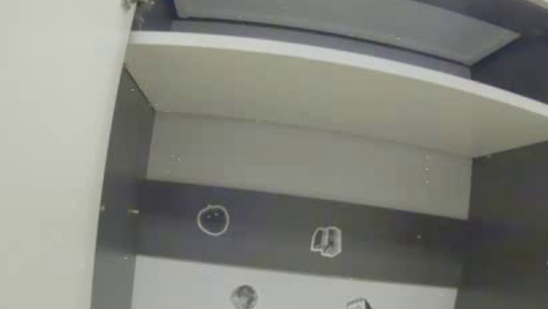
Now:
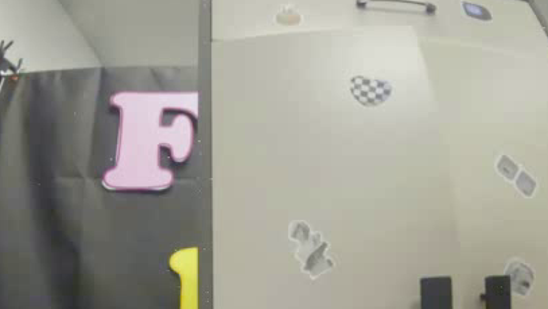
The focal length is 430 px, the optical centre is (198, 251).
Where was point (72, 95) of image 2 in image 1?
hidden
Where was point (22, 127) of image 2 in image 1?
out of view
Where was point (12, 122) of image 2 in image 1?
out of view
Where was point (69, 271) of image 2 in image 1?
out of view
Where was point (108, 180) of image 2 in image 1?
hidden
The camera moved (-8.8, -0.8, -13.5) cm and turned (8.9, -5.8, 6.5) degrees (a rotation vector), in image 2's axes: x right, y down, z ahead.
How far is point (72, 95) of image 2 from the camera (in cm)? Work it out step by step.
Match in image 1: hidden, so can't triangulate
Depth by eye ≈ 119.7 cm
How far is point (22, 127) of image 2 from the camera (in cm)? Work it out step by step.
Match in image 1: out of view, so can't triangulate
Depth by eye ≈ 114.4 cm
